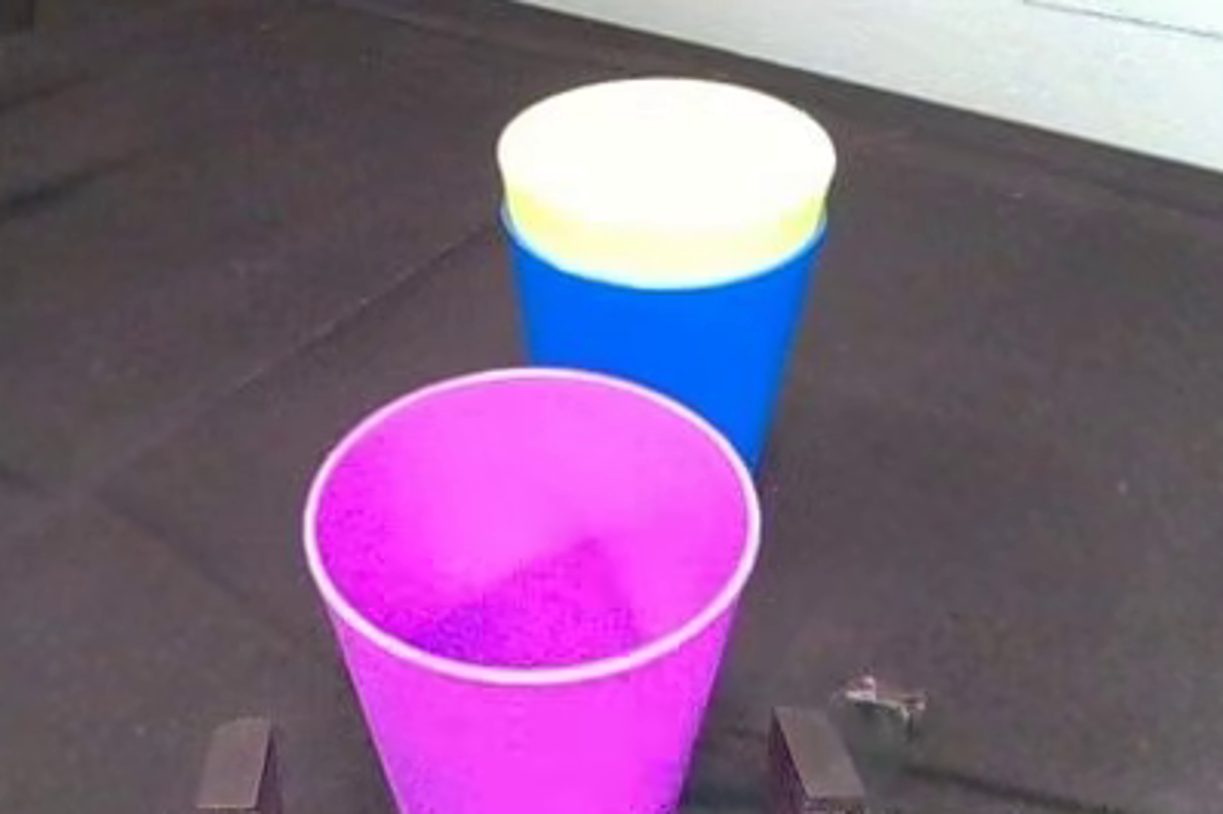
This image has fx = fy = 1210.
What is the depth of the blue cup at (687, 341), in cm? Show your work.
True size ≈ 5.2 cm
Edges: (527, 334), (791, 347)
Size in the image = √((791 − 527)² + (347 − 334)²) = 264 px
Depth = focal length × true size ÷ size in the image = 1210 × 5.2 ÷ 264 = 23.8 cm
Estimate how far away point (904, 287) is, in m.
0.36
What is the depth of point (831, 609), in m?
0.26
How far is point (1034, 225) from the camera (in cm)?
38.0
